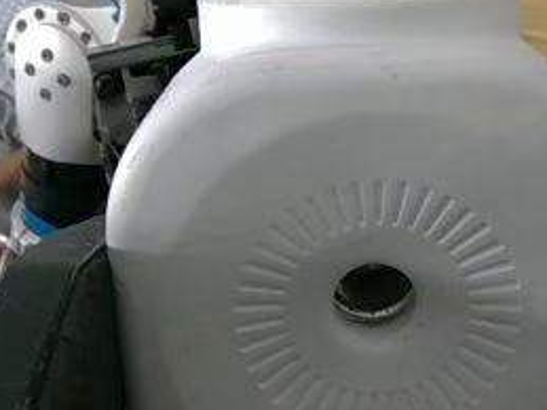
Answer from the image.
Operator: Which is nearer to us in this shot, point (385,368) or point (11,396)?
Robot: point (11,396)
Operator: Range to point (250,81)? Answer in mm.
Robot: about 81 mm
Operator: Report the depth value at point (60,178). Answer in mm.
Robot: about 350 mm
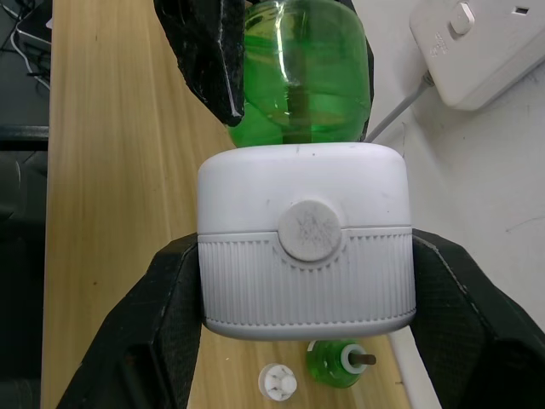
Operator: Which is nearer to us in this shot, point (113,223) or point (482,95)?
Robot: point (482,95)
Operator: Range to point (496,43)? Answer in mm.
Robot: about 184 mm
Operator: Report the depth value at point (456,86). Answer in mm.
Robot: about 209 mm
